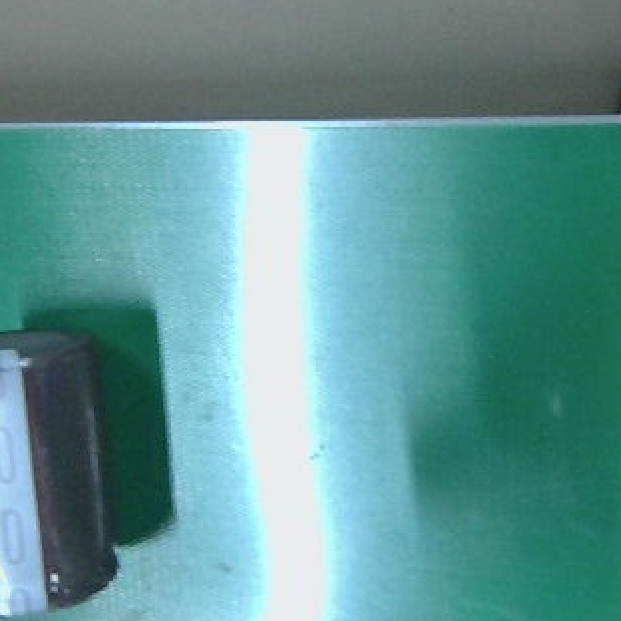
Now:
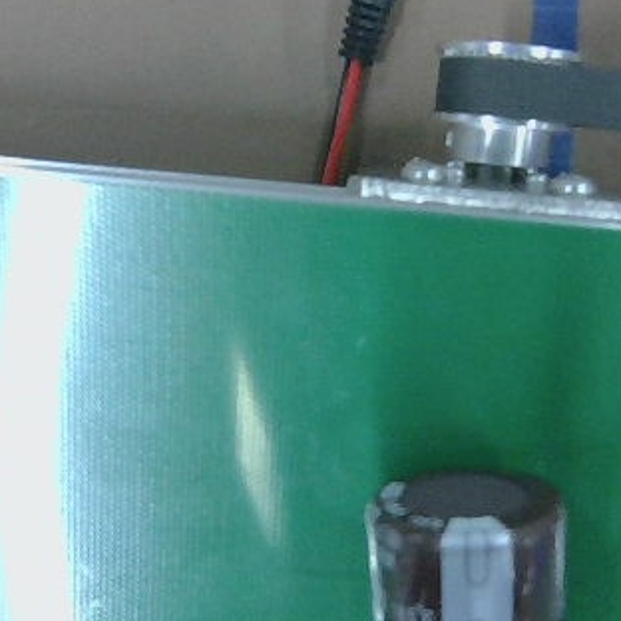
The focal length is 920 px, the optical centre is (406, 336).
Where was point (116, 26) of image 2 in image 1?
[423, 2]
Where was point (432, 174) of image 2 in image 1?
out of view
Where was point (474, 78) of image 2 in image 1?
out of view
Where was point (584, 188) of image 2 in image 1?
out of view
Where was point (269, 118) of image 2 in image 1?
[568, 71]
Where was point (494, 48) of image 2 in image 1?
out of view
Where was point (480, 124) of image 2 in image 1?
out of view
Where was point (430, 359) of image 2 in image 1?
out of view
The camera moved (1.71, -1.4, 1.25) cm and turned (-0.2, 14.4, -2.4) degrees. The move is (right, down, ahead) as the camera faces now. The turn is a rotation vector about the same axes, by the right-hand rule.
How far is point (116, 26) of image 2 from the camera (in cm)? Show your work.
In image 1: (423, 2)
Lens distortion: small
Without the rotation = (423, 2) rotated by (0.2, -14.4, 2.4) degrees = (202, -14)
Shift in x = 202 - 116 = 86 px
Pixels from centre = 202 - 406 = -204 px
Depth = (focal length * move right - pixels from centre * move ahead) / shift = (920 * 1.71 - (-204) * 1.25) / 86 = (1573.2 - (-255)) / 86 = 1828.2 / 86 = 21.3 cm
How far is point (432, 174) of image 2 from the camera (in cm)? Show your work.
In image 1: out of view, so can't triangulate
Estimated depth ~ 15.6 cm
